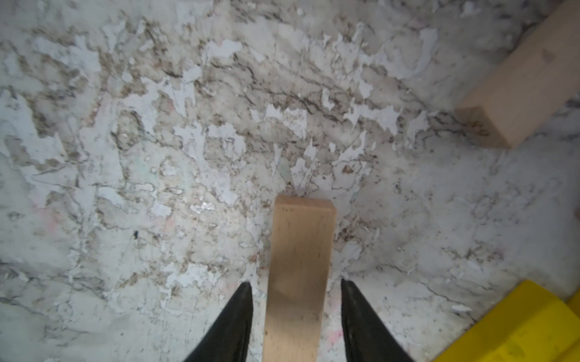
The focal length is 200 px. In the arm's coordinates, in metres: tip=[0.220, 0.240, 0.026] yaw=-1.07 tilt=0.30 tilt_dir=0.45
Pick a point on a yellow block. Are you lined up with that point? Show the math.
Yellow block: at (528, 329)
Spot straight below the gripper: (292, 269)
Error right in the image ≈ 0.123 m
Error up in the image ≈ -0.023 m
Image right, in the arm's axes = (cos(yaw), sin(yaw)) = (cos(-1.07), sin(-1.07)) = (0.480, -0.877)
Image up, in the arm's axes = (-sin(yaw), cos(yaw)) = (0.877, 0.480)
Move = error right * image right + error up * image up = 0.123 * (0.480, -0.877) + (-0.023) * (0.877, 0.480) = (0.039, -0.119) m
Goal = tip + move = (0.220, 0.240) + (0.039, -0.119) = (0.259, 0.121) m
Distance to move = sqrt(0.039^2 + (-0.119)^2) = 0.125 m
Lined up (within 0.02 m)? 0.125 >= 0.02, so no
